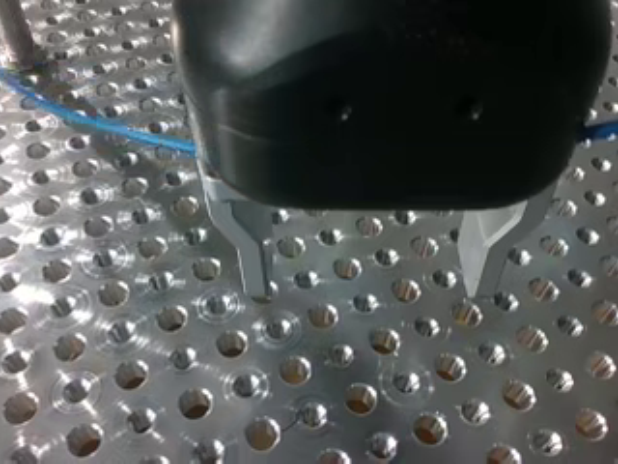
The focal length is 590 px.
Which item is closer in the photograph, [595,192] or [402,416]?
[402,416]

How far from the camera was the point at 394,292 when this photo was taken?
18.6cm

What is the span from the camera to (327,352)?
0.169 m

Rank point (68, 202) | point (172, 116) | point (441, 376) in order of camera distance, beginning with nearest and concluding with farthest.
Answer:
1. point (441, 376)
2. point (68, 202)
3. point (172, 116)

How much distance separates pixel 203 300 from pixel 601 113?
7.21 inches

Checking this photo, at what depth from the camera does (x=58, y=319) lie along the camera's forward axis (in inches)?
6.79

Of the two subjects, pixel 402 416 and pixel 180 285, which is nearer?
pixel 402 416

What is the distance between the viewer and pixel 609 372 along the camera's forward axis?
0.169 meters

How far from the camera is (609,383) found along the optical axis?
0.167m

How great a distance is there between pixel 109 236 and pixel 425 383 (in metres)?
0.110

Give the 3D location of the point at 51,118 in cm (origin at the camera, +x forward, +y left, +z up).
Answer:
(22.8, 9.7, 4.3)

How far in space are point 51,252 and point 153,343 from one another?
0.048m

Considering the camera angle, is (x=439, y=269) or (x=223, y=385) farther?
(x=439, y=269)

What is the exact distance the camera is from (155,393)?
0.159 metres

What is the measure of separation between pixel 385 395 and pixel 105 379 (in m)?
0.077

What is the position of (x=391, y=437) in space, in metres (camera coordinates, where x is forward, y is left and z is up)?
(0.154, -0.022, -0.055)

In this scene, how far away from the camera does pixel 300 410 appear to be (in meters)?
0.158

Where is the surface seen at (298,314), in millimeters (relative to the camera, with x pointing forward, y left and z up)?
(177, 3, -25)

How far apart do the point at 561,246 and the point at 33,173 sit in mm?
185

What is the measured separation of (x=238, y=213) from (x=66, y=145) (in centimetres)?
10.4

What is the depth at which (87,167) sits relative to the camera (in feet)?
0.699

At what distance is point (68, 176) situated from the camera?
0.209 metres

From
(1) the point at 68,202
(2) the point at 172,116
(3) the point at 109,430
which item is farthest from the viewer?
(2) the point at 172,116
